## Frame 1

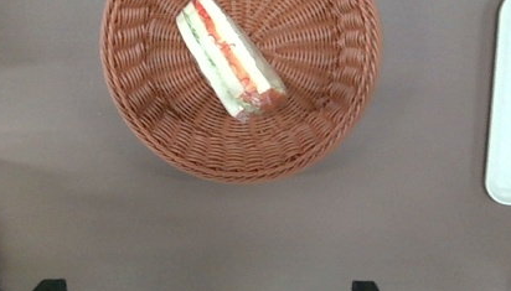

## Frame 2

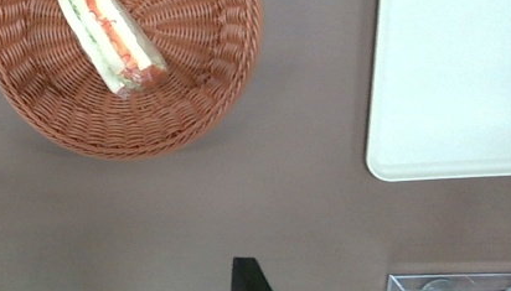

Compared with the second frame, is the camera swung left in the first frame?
yes

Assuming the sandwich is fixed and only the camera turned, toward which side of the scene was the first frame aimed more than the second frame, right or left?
left

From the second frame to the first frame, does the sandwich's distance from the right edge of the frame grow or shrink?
shrink

